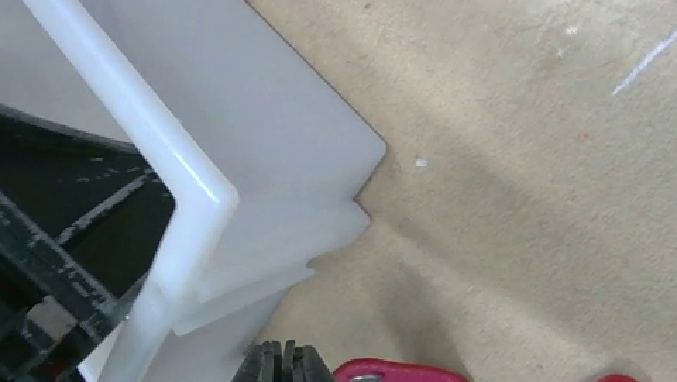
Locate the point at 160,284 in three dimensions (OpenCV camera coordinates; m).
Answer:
(-0.039, 0.020, 0.129)

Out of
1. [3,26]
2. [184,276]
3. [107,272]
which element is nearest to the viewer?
[184,276]

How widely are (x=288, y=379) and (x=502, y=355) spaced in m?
0.084

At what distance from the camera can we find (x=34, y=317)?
4.95 inches

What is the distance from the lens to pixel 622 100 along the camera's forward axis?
142mm

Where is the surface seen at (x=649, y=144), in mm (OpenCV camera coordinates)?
(68, -10, 140)

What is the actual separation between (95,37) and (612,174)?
0.121m

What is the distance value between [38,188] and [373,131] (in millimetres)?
95

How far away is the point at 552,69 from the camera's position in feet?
0.494

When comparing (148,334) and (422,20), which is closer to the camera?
(148,334)

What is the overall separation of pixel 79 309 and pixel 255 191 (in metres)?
0.048

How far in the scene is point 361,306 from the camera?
0.658 feet

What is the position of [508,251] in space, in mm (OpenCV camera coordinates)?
(45, 16, 165)

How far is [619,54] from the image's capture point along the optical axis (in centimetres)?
14.1

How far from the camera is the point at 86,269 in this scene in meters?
0.147

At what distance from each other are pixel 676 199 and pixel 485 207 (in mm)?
45

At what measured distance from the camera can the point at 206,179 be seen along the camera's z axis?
0.118 meters

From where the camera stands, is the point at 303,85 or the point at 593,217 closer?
the point at 593,217

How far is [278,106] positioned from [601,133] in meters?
0.081

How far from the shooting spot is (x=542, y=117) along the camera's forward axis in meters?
0.154

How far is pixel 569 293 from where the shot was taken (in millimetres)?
157

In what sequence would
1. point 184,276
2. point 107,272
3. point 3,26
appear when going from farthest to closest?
point 3,26 → point 107,272 → point 184,276

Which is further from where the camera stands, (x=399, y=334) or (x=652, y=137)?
(x=399, y=334)
